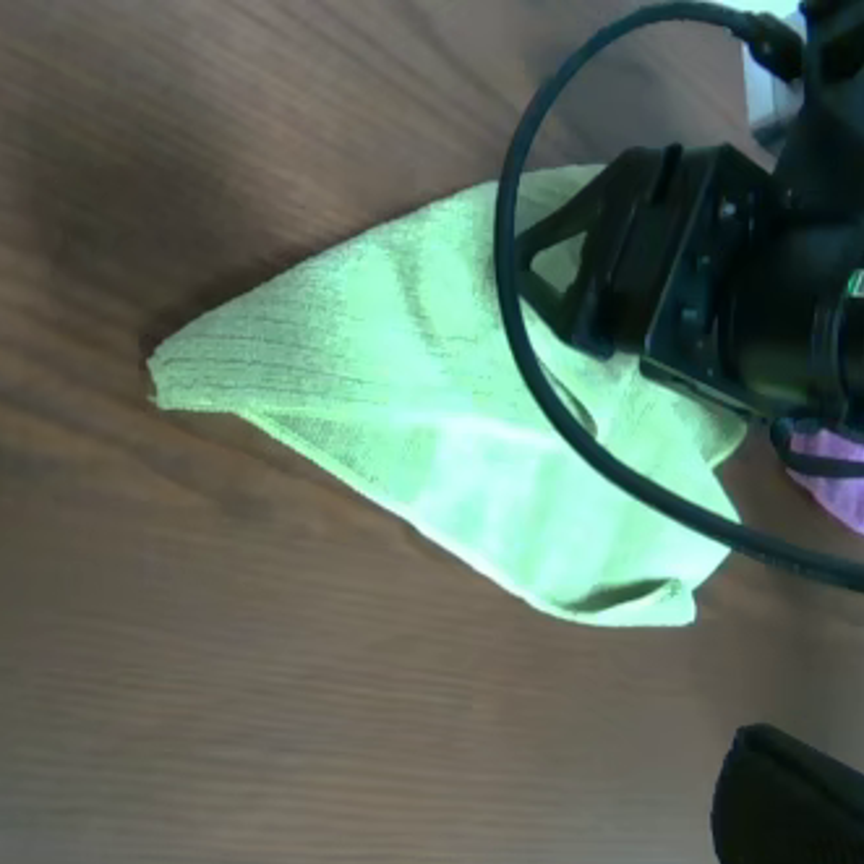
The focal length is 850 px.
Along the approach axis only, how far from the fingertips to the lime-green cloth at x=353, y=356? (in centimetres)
22.1
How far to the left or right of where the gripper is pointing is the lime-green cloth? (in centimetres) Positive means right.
1.5
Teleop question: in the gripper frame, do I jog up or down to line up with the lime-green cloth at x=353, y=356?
down
